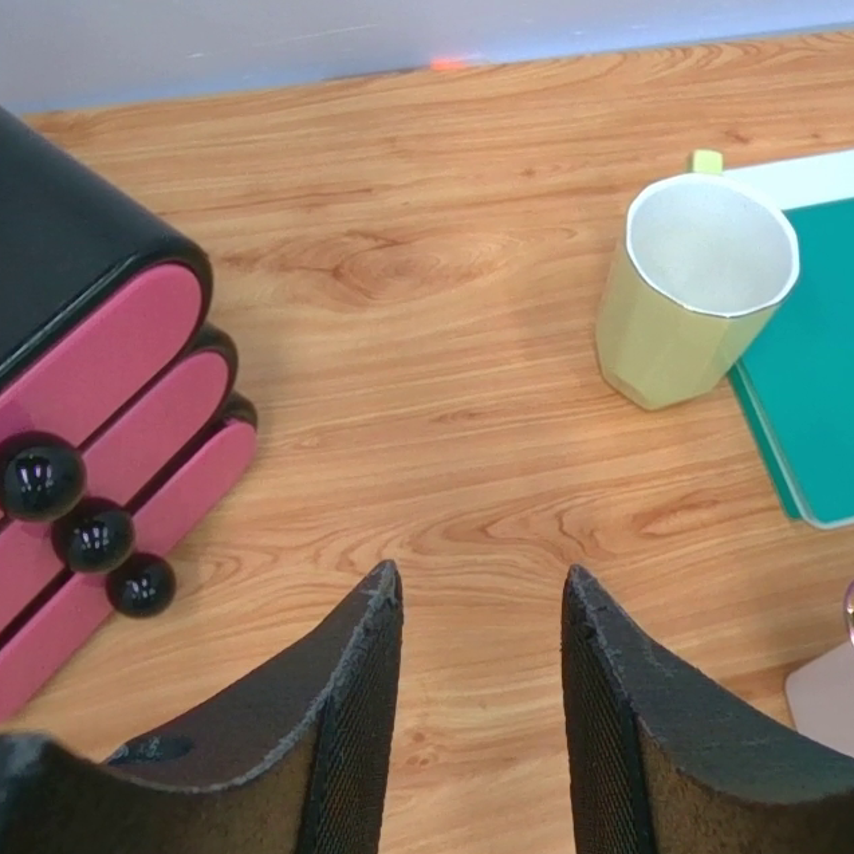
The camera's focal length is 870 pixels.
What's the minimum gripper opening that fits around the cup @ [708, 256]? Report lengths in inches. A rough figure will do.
3 in
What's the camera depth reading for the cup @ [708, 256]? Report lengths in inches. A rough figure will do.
18 in
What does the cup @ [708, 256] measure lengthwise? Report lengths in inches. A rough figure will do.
5 in
